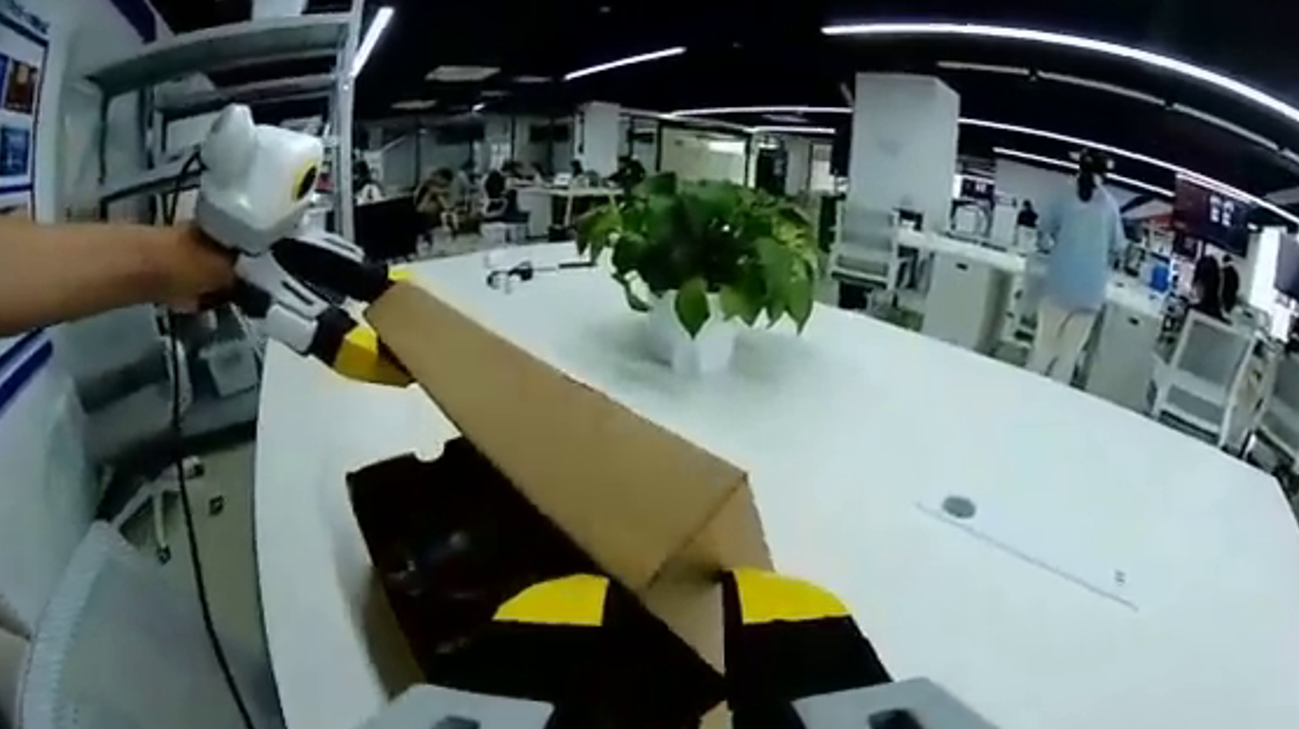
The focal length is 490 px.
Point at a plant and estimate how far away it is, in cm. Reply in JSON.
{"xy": [704, 260], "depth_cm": 65.4}
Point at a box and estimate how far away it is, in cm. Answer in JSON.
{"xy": [470, 552], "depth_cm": 33.5}
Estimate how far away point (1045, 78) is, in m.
3.214
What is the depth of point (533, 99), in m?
5.818
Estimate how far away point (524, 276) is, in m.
1.281
